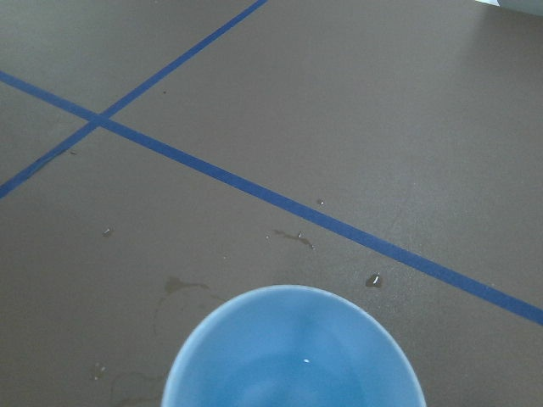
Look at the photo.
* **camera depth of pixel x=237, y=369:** 16.7 centimeters.
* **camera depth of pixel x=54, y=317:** 21.2 centimeters.
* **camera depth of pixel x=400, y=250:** 24.5 centimeters.
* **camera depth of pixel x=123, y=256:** 23.7 centimeters.
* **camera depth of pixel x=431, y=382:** 19.6 centimeters.
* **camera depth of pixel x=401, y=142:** 30.8 centimeters.
